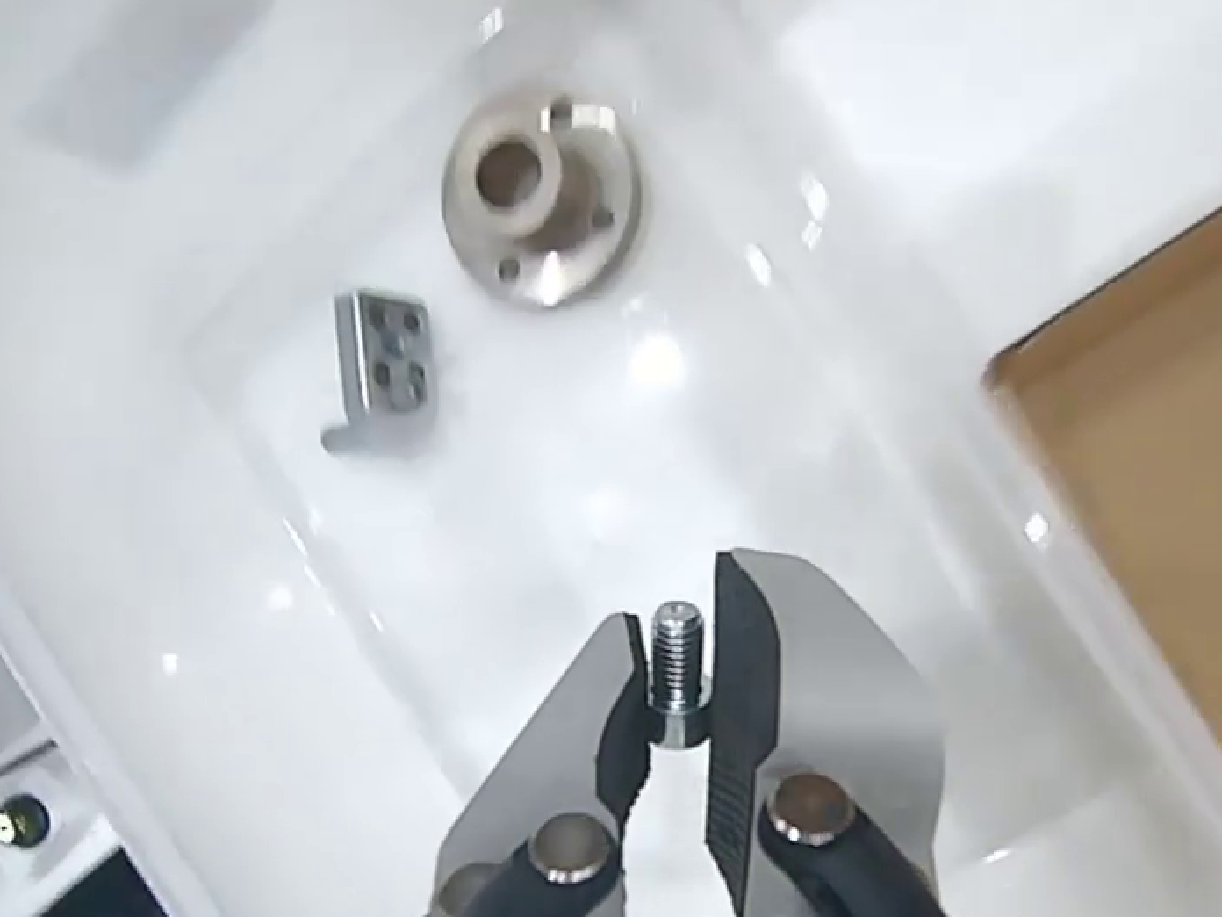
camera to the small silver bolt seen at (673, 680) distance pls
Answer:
11.7 cm
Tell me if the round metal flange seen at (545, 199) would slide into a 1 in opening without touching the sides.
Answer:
no
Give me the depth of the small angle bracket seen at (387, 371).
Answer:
24.2 cm
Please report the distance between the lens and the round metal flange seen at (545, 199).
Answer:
22.8 cm
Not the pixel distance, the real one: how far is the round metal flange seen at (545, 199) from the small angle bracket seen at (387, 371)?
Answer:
6.7 cm
